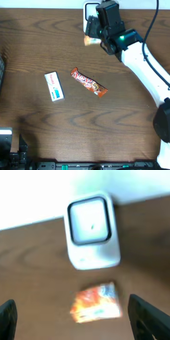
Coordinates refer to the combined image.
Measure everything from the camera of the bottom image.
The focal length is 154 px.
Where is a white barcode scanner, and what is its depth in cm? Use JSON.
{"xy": [93, 230], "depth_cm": 27.2}
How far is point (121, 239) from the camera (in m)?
0.32
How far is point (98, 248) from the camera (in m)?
0.27
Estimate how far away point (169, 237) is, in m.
0.29
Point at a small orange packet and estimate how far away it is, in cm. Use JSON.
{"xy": [96, 303], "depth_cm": 28.2}
